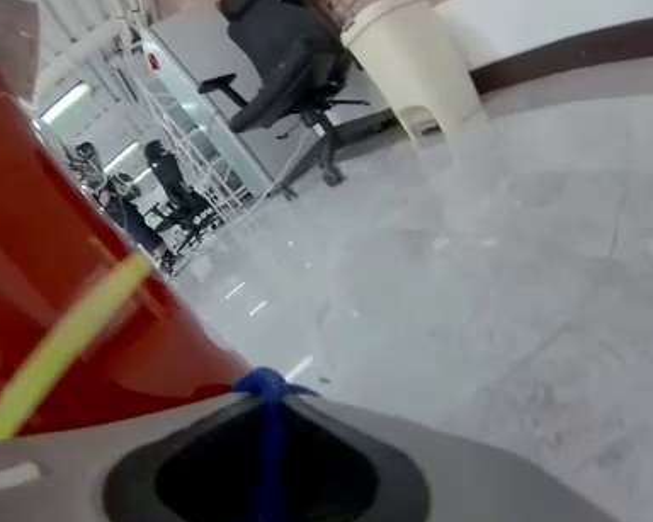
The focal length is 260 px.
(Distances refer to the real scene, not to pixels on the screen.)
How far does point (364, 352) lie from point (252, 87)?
6.131 feet

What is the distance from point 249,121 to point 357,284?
85.8 centimetres

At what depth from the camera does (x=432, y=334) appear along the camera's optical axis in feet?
0.786

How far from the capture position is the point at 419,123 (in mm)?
750

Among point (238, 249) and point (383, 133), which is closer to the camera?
point (238, 249)

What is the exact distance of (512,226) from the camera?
0.281 meters

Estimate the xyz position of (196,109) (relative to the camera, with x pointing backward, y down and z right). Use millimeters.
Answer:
(-1564, -1128, -905)

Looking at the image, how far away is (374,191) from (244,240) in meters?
0.698

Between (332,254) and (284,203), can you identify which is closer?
(332,254)

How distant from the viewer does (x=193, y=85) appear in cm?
133.0

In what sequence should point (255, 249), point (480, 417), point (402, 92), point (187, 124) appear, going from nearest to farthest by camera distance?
point (480, 417) < point (402, 92) < point (255, 249) < point (187, 124)

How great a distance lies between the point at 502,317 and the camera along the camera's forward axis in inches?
8.26

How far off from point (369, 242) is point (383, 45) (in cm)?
56.6

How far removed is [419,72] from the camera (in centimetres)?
61.2

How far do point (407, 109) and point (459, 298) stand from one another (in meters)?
0.701

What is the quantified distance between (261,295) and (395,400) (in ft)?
1.273

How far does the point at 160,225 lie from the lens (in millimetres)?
2363

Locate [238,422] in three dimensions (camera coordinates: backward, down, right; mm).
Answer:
(-80, 60, -30)

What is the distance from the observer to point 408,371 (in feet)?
0.728

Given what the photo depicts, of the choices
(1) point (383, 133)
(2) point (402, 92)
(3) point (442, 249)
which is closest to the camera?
(3) point (442, 249)

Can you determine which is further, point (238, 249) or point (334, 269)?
point (238, 249)

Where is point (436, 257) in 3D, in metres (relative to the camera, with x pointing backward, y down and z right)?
(-0.323, -0.005, 0.139)

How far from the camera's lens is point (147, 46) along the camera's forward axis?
1241 mm
